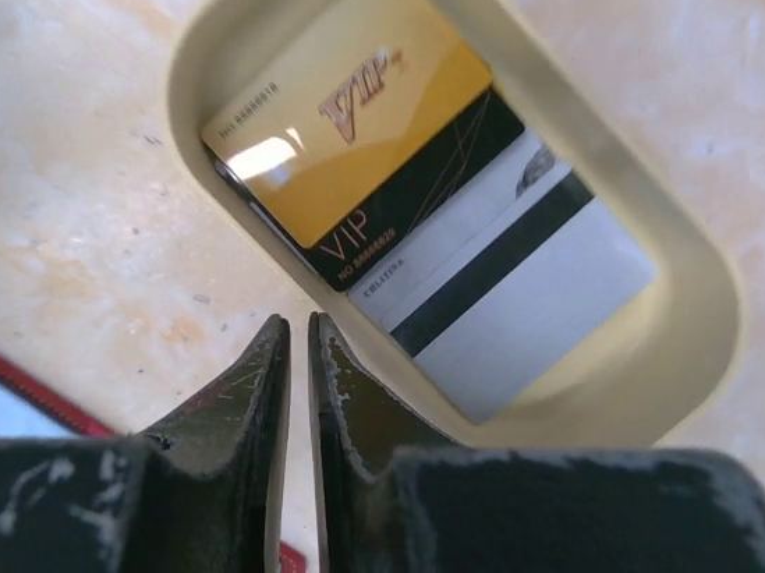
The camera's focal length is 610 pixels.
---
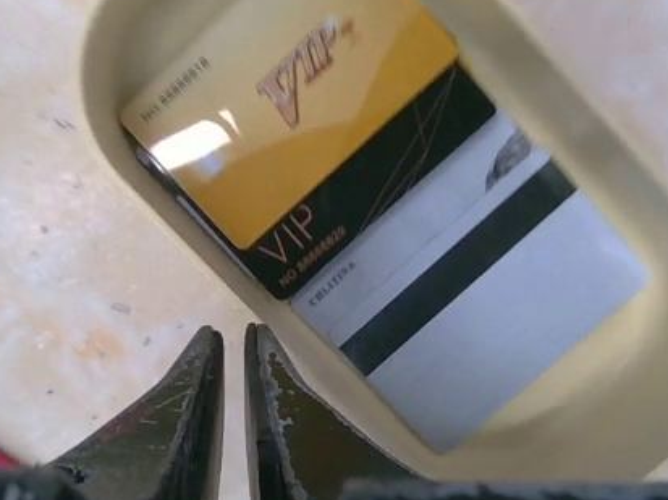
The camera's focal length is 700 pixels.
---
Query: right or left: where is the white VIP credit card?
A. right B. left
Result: A.
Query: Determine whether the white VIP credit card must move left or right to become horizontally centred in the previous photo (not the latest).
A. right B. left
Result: B.
